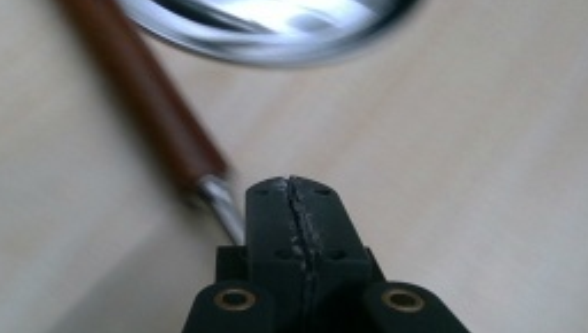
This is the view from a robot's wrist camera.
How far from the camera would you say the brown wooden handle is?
around 15.2 cm
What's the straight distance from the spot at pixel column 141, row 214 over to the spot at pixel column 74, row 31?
around 6.9 cm
